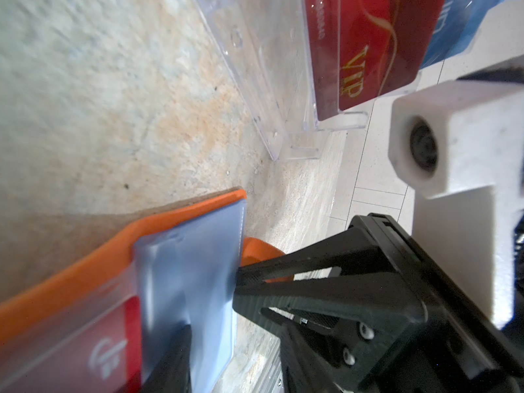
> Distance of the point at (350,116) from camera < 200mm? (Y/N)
Y
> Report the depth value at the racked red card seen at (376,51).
117mm
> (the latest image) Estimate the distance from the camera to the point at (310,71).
118mm
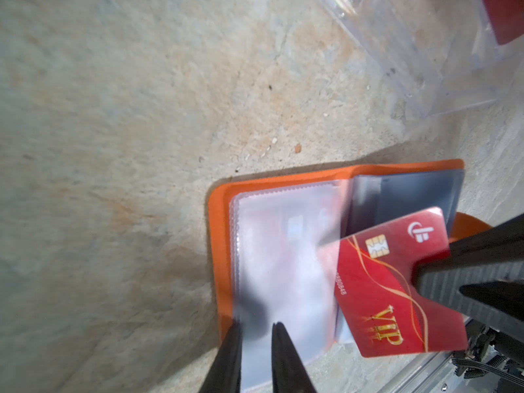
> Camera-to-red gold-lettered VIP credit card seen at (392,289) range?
118mm
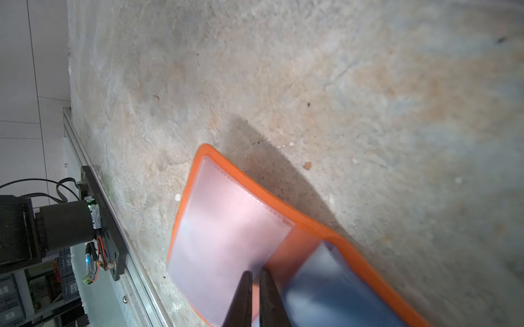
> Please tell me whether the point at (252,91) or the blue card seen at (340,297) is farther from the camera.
the point at (252,91)
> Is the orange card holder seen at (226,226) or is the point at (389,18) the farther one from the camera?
the orange card holder seen at (226,226)
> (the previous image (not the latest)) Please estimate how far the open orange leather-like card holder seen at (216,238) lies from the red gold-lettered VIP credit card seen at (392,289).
100mm
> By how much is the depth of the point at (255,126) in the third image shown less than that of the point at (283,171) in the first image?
89mm
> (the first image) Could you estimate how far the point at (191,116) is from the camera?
78mm
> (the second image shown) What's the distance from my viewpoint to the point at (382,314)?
123mm
